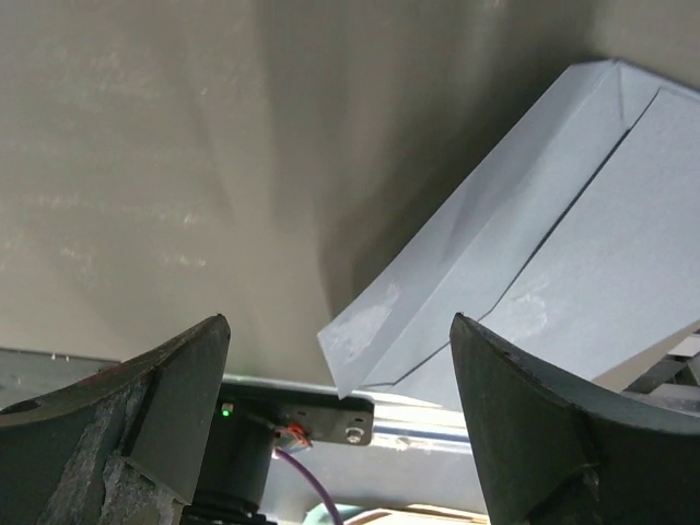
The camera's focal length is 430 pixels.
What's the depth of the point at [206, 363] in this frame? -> 12.4 cm
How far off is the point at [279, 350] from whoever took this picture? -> 25.3 cm
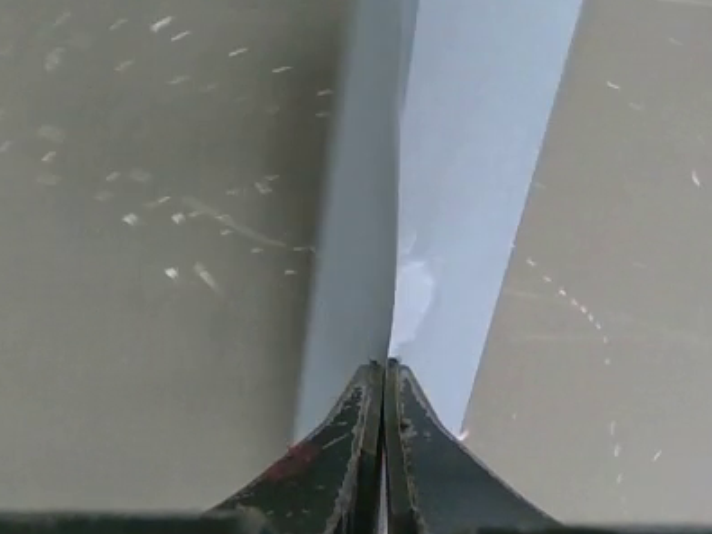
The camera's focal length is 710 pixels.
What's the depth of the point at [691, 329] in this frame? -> 36.6 cm
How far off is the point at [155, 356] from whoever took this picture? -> 23.8 cm
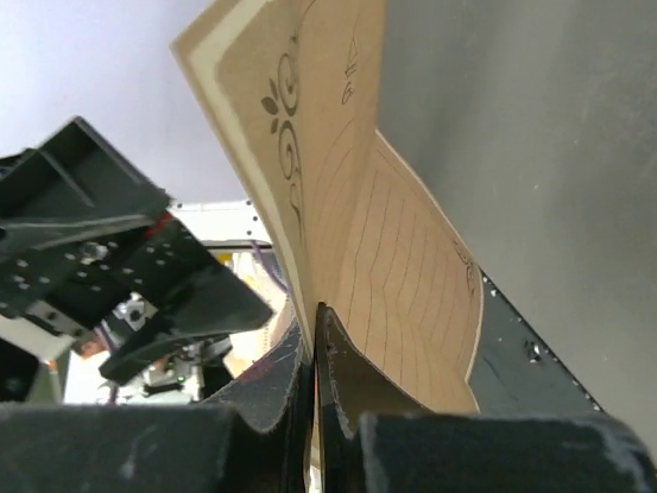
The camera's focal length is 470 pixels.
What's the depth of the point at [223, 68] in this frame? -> 8.4 cm
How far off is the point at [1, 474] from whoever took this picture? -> 3.0 cm
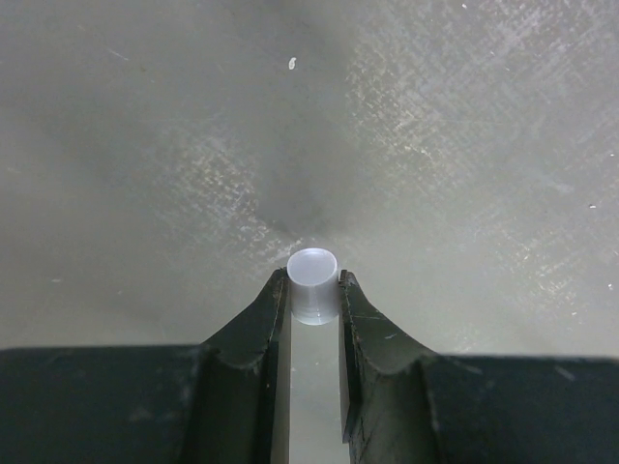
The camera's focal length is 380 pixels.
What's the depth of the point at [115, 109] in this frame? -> 13.7 cm
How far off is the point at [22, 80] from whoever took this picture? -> 13.1 cm
